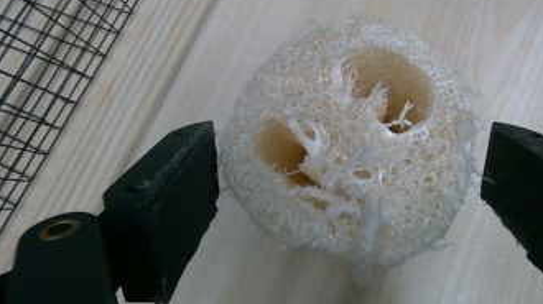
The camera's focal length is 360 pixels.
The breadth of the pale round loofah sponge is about 59 millimetres.
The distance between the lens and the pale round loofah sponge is 83 millimetres.
